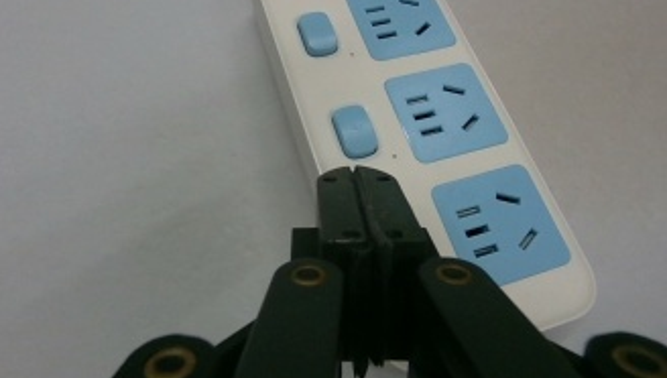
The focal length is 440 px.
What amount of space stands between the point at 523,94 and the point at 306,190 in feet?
0.352

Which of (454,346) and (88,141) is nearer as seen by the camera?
(454,346)

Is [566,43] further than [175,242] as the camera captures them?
Yes

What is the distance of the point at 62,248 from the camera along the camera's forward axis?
0.494 feet

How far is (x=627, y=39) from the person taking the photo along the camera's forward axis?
21.5 cm

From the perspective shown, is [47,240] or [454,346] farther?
[47,240]

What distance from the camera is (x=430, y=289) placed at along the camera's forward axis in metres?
0.069

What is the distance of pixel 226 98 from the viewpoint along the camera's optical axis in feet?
0.590

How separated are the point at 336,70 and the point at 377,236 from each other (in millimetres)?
91

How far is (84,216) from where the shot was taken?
0.511ft

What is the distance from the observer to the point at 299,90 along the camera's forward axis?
15.0 centimetres

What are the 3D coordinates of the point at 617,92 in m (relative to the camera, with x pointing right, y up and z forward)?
(0.128, 0.044, 0.202)

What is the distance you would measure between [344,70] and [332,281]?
10.2 cm

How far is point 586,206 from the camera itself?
178 millimetres

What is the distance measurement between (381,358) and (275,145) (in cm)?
11.0

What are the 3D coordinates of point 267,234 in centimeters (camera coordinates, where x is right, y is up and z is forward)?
(-2.4, -1.6, 16.0)

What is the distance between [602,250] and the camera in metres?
0.172

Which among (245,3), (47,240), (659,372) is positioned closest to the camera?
(659,372)

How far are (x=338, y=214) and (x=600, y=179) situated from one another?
0.480ft

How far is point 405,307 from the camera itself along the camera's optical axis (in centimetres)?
7.9

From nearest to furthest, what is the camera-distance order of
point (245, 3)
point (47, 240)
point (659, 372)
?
point (659, 372) → point (47, 240) → point (245, 3)

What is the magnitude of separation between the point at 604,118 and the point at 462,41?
8.1 centimetres

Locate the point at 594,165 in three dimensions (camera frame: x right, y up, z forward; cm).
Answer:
(10.8, 1.0, 18.6)
